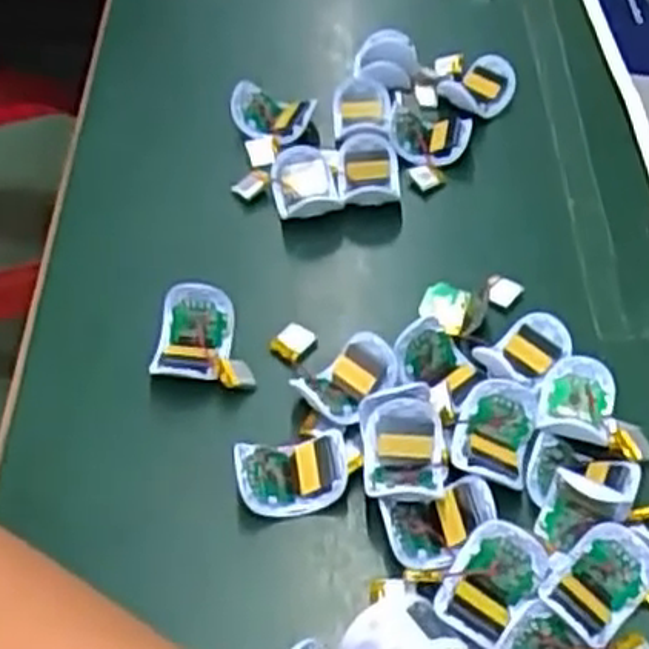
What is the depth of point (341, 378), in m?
0.412
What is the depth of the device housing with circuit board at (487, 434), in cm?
40.5
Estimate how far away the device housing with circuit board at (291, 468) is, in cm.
39.5
